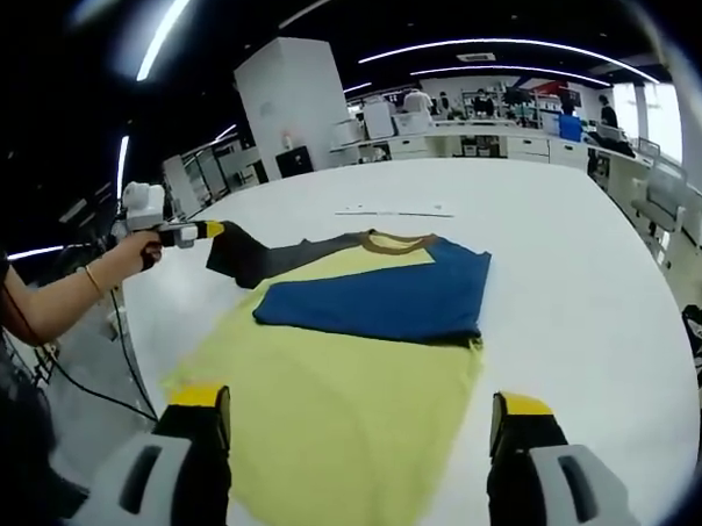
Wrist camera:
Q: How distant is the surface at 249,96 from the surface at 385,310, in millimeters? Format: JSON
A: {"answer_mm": 3573}
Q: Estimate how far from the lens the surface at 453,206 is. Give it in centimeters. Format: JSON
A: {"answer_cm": 49.4}
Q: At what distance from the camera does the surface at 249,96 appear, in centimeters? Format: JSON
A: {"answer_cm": 257.4}
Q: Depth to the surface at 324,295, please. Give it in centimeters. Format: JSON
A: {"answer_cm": 33.5}
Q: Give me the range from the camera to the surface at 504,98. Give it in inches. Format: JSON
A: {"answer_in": 152.9}
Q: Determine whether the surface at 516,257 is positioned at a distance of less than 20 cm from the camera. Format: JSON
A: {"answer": false}
